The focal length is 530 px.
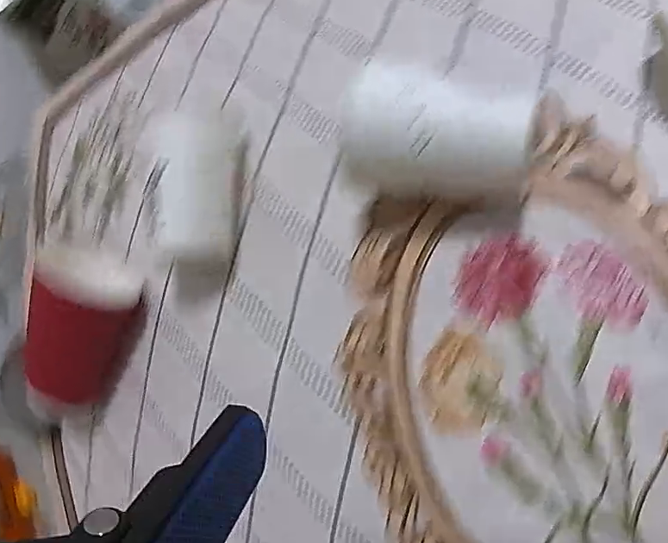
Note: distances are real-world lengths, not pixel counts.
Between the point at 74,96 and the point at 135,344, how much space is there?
307mm

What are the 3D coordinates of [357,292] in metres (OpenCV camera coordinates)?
(0.013, 0.012, 0.298)

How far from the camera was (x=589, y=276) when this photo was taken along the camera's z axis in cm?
23.8

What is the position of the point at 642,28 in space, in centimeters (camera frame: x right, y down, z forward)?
(17.2, -14.4, 24.6)

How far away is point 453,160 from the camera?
0.235 metres

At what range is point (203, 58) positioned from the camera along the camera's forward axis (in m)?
0.412

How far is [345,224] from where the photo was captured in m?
0.311

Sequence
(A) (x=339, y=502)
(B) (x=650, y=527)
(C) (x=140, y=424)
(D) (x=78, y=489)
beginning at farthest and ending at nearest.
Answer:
1. (D) (x=78, y=489)
2. (C) (x=140, y=424)
3. (A) (x=339, y=502)
4. (B) (x=650, y=527)

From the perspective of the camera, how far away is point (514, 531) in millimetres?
232

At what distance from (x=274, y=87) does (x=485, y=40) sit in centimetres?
15.2

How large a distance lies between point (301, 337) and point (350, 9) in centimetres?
22.8

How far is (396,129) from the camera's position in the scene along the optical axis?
0.237m

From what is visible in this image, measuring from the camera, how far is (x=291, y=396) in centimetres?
30.7

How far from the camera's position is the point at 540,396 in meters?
0.239

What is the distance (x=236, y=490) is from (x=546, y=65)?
0.271 meters

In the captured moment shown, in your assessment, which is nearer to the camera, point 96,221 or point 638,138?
point 638,138

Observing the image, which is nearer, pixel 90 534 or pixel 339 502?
pixel 90 534

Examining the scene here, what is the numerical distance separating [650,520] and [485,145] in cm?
19.8

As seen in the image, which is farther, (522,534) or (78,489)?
(78,489)

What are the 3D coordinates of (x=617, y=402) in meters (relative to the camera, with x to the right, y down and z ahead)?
(0.132, 0.065, 0.220)

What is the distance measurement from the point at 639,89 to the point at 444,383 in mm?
193

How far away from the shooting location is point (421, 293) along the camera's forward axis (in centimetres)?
28.0

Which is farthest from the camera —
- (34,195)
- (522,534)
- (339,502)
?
(34,195)
